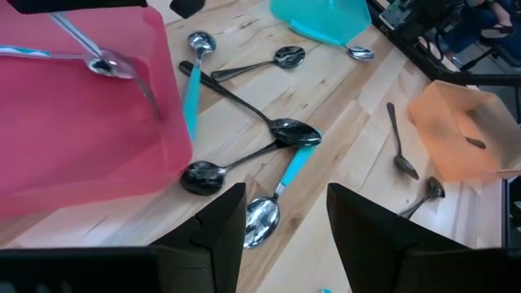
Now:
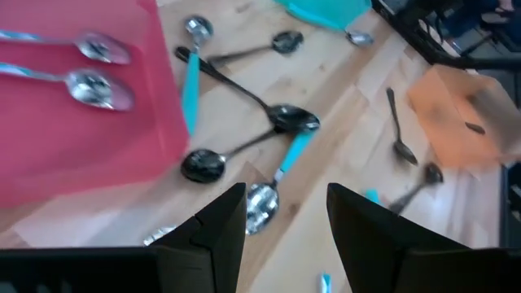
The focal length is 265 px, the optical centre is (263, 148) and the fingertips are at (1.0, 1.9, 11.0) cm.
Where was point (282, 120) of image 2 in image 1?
[283, 134]
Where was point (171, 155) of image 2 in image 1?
[174, 167]
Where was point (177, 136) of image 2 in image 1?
[180, 147]
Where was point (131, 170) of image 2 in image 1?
[133, 183]
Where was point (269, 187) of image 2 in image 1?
[270, 200]
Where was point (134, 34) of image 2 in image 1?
[139, 49]
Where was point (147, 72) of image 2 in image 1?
[151, 84]
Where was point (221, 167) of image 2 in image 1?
[220, 179]
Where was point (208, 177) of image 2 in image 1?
[207, 188]
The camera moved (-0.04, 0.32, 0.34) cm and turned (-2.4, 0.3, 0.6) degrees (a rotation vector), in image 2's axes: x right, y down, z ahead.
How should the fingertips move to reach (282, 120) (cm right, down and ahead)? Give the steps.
In image 1: (283, 134)
Lens distortion: small
Corrected for the turn = (283, 134) rotated by (2.4, -0.3, -0.6) degrees = (281, 123)
Disparity in y = 123 - 120 = 3 px, too small to triangulate
Depth ≈ 33.1 cm
Right of the camera = (x - centre x) × depth / focal length = (282 - 263) × 33.1 / 265 = 2.4 cm
Down from the camera = (y - centre y) × depth / focal length = (120 - 148) × 33.1 / 265 = -3.5 cm
From the fingertips = (right, down, depth) - fingertips = (2.4, -3.5, 33.1) - (1.0, 1.9, 11.0) = (1.4, -5.4, 22.1) cm
Between the fingers? no
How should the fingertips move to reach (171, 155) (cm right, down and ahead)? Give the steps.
In image 1: (174, 167)
Lens distortion: small
Corrected for the turn = (174, 167) rotated by (2.4, -0.3, -0.6) degrees = (173, 157)
Disparity in x = 173 - 171 = 2 px, too small to triangulate
Depth ≈ 25.8 cm
Right of the camera = (x - centre x) × depth / focal length = (171 - 263) × 25.8 / 265 = -9.0 cm
Down from the camera = (y - centre y) × depth / focal length = (155 - 148) × 25.8 / 265 = 0.7 cm
From the fingertips = (right, down, depth) - fingertips = (-9.0, 0.7, 25.8) - (1.0, 1.9, 11.0) = (-10.0, -1.2, 14.8) cm
Between the fingers? no
